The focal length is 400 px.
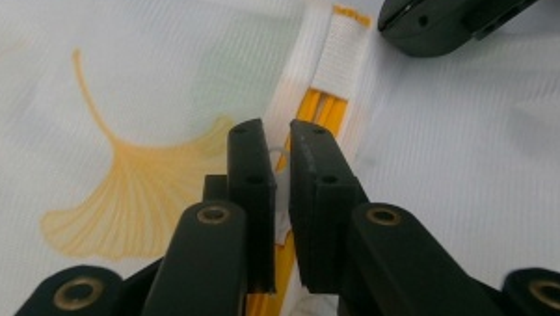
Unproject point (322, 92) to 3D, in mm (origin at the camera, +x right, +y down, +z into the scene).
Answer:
(12, -19, 116)

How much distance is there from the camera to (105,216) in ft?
0.346

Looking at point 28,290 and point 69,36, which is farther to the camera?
point 69,36

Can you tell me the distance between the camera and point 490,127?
12.4cm

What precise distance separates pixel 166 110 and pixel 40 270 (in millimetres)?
55

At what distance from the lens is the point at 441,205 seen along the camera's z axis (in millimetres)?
118

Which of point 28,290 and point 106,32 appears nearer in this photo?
point 28,290

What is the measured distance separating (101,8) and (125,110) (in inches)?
1.52

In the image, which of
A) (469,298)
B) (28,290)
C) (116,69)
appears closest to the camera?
(469,298)

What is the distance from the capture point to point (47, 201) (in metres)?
0.105

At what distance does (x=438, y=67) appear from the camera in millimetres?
129

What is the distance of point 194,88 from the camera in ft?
0.399

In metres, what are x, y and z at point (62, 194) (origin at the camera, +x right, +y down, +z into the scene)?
(-0.060, 0.010, 0.106)

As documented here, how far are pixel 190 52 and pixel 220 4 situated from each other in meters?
0.021

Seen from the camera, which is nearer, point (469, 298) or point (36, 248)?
point (469, 298)

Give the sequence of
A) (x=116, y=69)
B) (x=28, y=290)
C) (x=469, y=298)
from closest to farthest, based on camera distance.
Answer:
1. (x=469, y=298)
2. (x=28, y=290)
3. (x=116, y=69)

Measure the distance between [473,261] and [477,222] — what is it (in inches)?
0.44

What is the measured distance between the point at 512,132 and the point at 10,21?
0.519ft

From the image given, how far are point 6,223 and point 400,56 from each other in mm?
124

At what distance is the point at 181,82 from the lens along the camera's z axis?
4.79 inches

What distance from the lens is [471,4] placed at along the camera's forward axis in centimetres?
10.0

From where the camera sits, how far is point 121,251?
0.103 m

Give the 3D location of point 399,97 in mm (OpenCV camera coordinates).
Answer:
(36, -18, 126)
